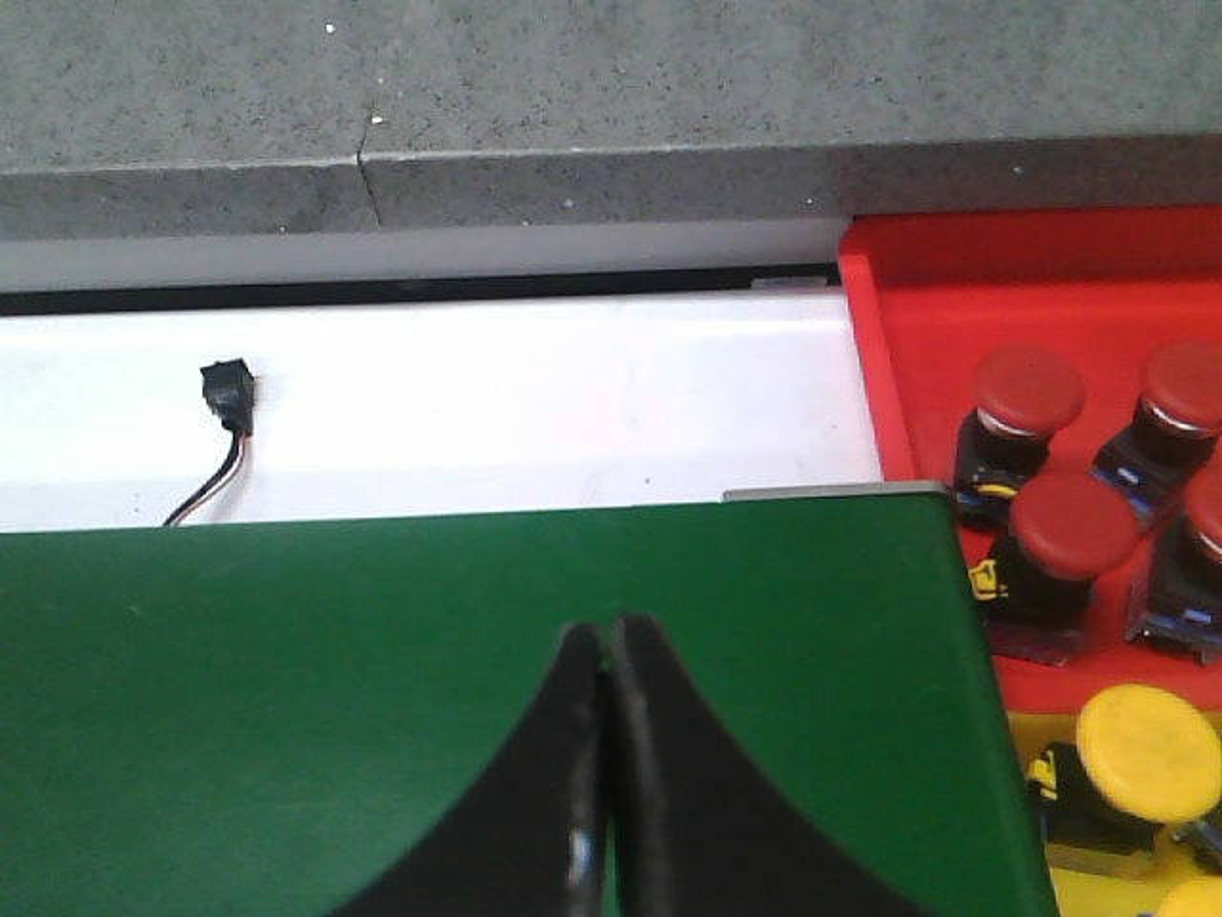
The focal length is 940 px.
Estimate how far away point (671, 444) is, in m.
0.425
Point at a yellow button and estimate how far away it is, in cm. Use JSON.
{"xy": [1148, 746], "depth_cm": 25.7}
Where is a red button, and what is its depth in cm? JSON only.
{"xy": [1075, 526], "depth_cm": 29.9}
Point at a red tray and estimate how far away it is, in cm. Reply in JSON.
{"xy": [1093, 285], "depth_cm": 46.2}
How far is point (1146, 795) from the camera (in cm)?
25.0
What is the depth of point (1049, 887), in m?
0.248
